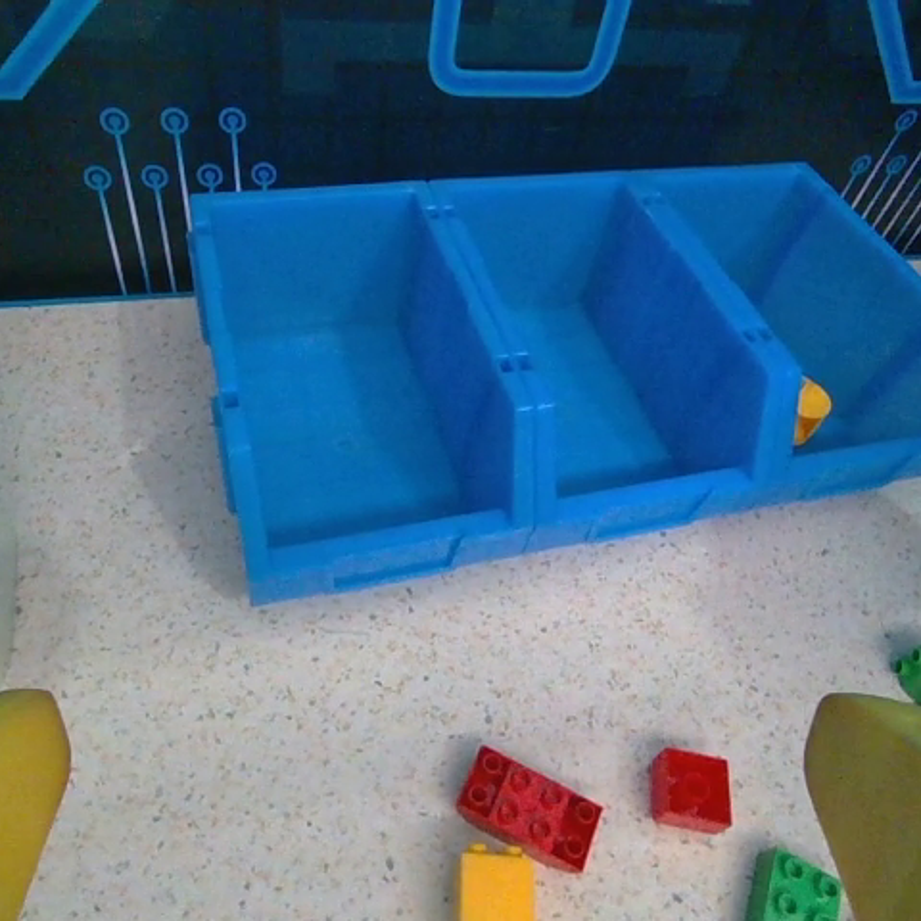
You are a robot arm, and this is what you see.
Input: Does the red lego at x=532, y=806 need to move down or up in the image so that it reaches the bin at x=384, y=555?
Output: Up.
Input: Which way must the bin at x=384, y=555 move, left or right in the image, to line up with the gripper?
Output: Right.
Input: If a person nudged the red lego at x=532, y=806 into line with the gripper, toward which side of the image would they nudge it?
Output: Left.
